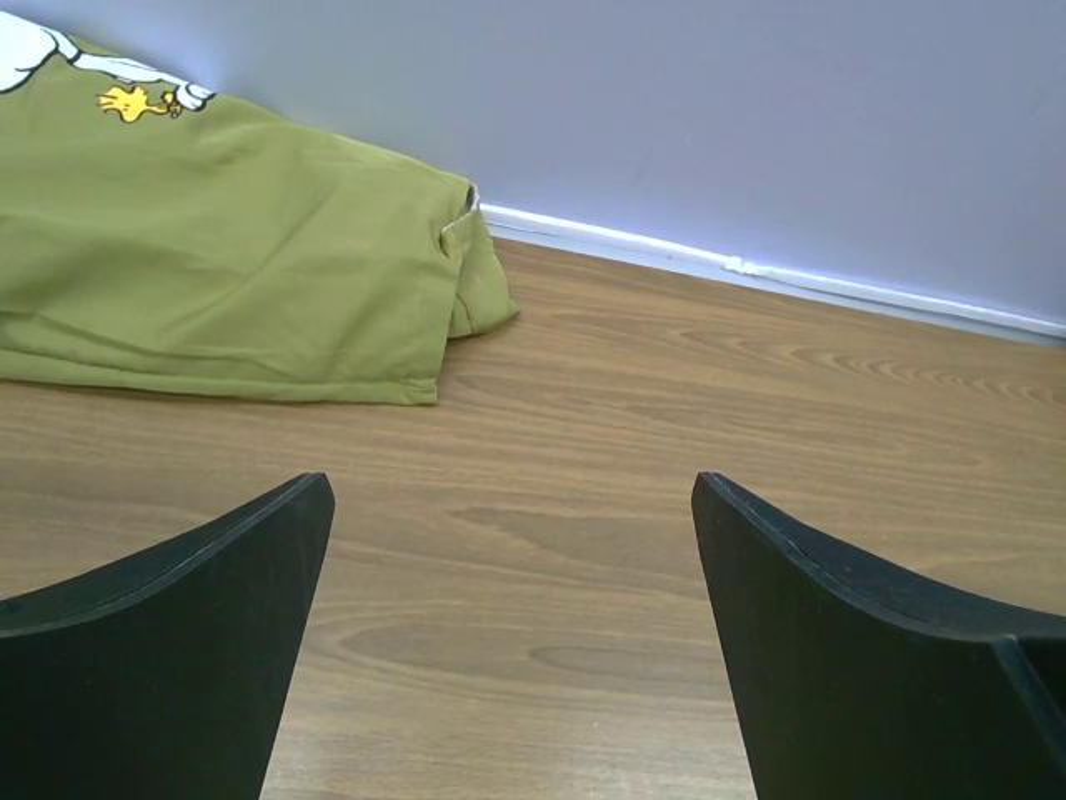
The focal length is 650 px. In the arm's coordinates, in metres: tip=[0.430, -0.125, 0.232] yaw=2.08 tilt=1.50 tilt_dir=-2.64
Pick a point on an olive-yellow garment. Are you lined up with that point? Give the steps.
Olive-yellow garment: pixel (202, 242)
Where the gripper would land, going straight down: (426, 695)
Error right in the picture ~ -0.156 m
Error up in the picture ~ 0.221 m
Picture right, in the arm's axes = (cos(yaw), sin(yaw)) = (cos(2.08), sin(2.08)) = (-0.487, 0.873)
Picture up, in the arm's axes = (-sin(yaw), cos(yaw)) = (-0.873, -0.487)
Move = error right * picture right + error up * picture up = -0.156 * (-0.487, 0.873) + 0.221 * (-0.873, -0.487) = (-0.117, -0.244) m
Target = tip + move = (0.430, -0.125) + (-0.117, -0.244) = (0.313, -0.369) m
Distance to move = sqrt((-0.117)**2 + (-0.244)**2) = 0.271 m
Lined up (within 0.02 m)? 0.271 >= 0.02, so no
